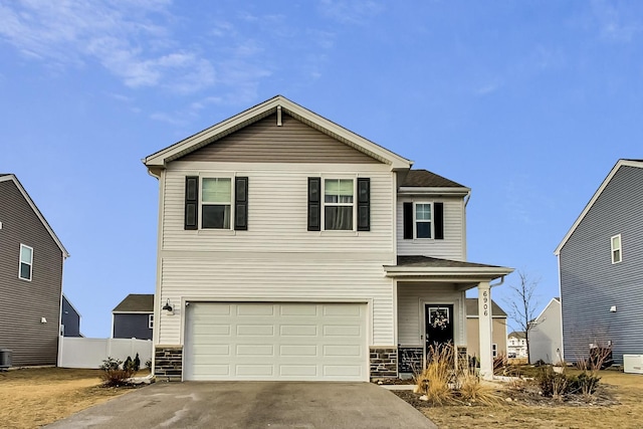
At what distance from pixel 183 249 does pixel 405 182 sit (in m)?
7.54

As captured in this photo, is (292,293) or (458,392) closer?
(458,392)

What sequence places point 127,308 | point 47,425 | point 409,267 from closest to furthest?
point 47,425, point 409,267, point 127,308

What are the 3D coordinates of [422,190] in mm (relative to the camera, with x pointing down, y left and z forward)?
(-728, -3049, 21156)

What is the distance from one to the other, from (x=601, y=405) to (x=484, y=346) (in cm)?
425

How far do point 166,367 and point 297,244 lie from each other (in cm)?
458

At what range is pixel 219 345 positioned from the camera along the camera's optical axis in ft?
59.5

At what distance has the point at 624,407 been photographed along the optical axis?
13688mm

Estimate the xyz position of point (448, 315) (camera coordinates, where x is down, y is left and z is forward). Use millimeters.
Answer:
(2947, -3690, 20344)

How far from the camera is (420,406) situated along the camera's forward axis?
13344mm

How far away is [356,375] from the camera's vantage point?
18.1m

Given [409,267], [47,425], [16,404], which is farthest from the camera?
[409,267]

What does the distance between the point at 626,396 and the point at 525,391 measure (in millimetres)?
2379

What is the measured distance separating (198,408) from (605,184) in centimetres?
1981

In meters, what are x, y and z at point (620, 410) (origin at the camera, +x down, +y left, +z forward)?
(3.72, -5.68, 13.30)

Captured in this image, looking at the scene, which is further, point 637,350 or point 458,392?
point 637,350

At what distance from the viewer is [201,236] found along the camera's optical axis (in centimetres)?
1833

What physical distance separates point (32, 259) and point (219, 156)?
11.7 m

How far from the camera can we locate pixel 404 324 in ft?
66.0

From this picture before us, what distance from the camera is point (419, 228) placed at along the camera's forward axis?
21312 mm

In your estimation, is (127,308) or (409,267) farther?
(127,308)

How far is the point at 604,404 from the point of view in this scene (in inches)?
551

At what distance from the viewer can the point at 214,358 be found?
712 inches
